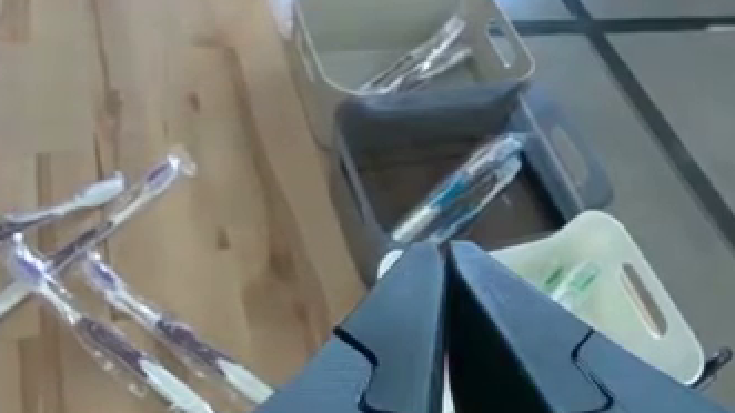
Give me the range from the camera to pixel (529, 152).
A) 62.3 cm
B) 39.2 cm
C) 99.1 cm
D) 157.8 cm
A)
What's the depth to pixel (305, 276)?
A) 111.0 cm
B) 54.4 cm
B)
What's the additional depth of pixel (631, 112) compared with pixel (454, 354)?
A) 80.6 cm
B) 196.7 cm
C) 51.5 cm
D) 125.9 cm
B)
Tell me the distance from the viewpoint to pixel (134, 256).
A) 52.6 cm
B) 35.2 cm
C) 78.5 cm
A)
